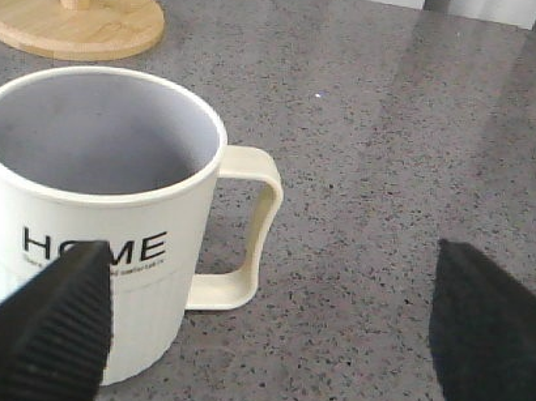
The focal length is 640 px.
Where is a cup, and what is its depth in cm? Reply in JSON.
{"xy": [113, 154], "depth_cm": 27.2}
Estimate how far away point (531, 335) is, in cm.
8.3
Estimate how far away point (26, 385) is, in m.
0.08
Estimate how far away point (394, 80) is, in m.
0.51
